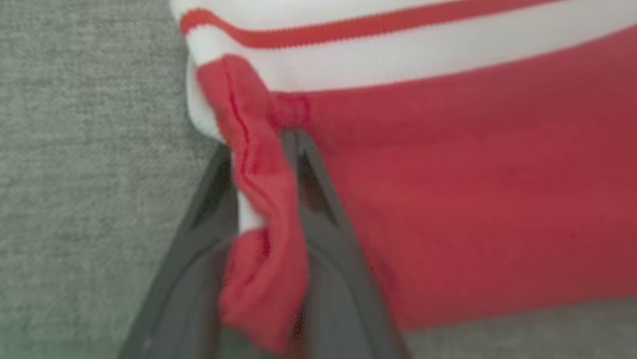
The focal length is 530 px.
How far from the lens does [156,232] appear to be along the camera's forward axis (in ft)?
0.289

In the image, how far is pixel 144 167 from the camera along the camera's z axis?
3.59 inches

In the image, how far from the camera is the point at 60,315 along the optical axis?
0.082 metres

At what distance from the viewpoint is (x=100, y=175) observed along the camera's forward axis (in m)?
0.089

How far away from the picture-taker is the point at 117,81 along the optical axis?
0.096 meters

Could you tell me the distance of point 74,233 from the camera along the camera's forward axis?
8.6 cm

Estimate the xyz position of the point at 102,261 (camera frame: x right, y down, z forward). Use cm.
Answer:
(-3.6, 1.4, 8.5)

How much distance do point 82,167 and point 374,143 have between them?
0.056m

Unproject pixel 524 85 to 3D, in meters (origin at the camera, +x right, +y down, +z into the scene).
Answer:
(0.042, -0.020, 0.112)

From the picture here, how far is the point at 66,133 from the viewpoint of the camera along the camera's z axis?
91 millimetres

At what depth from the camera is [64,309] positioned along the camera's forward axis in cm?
8.2

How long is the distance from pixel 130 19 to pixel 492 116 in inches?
3.01

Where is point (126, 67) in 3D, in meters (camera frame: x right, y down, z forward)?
(-0.038, -0.022, 0.097)

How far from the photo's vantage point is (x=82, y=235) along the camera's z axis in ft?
0.282

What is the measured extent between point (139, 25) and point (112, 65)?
0.011 m
